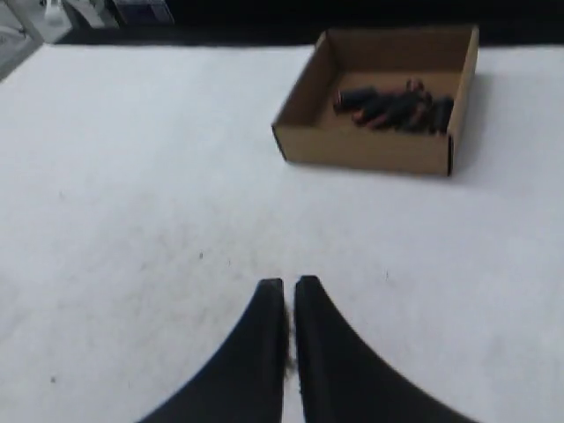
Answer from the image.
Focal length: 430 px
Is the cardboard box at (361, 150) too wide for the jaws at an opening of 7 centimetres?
yes

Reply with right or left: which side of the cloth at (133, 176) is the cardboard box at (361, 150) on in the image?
right

